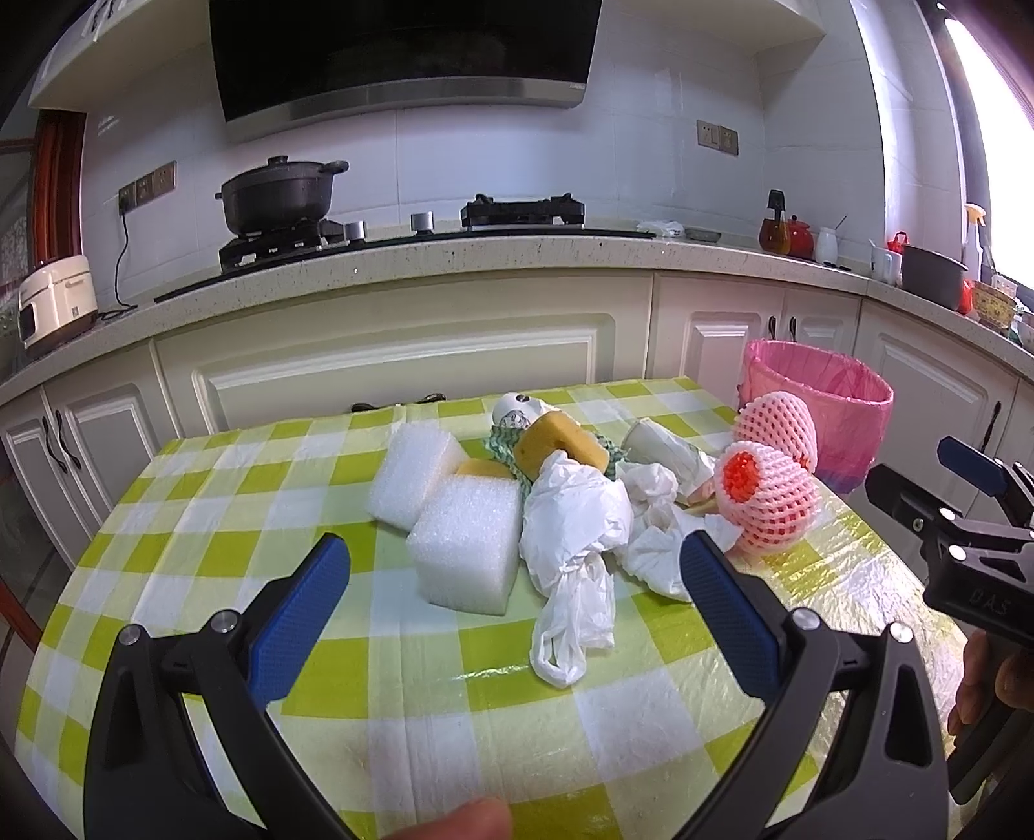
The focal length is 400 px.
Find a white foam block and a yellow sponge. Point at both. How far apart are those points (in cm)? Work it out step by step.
White foam block: at (464, 541), depth ≈ 21.3 cm
Yellow sponge: at (554, 430), depth ≈ 29.7 cm
Gap in the image plane ≈ 8.3 cm
Depth gap = 29.7 − 21.3 = 8.4 cm
Straight-line distance = √(gap in the image plane² + depth gap²) = √(8.3² + 8.4²) = 11.8 cm
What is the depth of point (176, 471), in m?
0.371
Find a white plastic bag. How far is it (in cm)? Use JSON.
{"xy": [576, 512], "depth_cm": 23.0}
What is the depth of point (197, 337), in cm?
40.4
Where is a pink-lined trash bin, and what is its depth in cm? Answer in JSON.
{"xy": [820, 375], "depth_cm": 50.4}
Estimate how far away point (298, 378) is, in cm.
47.6
